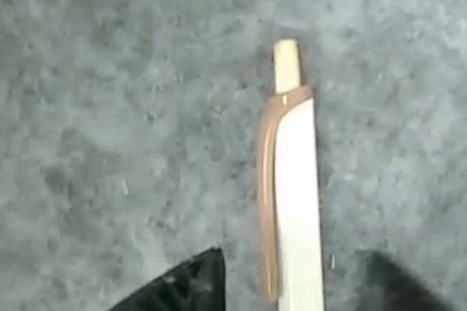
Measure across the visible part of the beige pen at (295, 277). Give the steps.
Real size: about 1.4 cm
Edges: (262, 279), (322, 276)
Size in the image = sqrt((322 - 262)^2 + (279 - 276)^2) = 60 px
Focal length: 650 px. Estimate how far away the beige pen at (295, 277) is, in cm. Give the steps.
Depth = focal length * real size / size in the image = 650 * 1.4 / 60 = 15.2 cm
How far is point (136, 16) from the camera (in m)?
0.148
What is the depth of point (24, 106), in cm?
14.8
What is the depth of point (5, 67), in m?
0.147
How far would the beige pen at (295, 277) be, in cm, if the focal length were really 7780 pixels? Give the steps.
Depth = focal length * real size / size in the image = 7780 * 1.4 / 60 = 181.5 cm
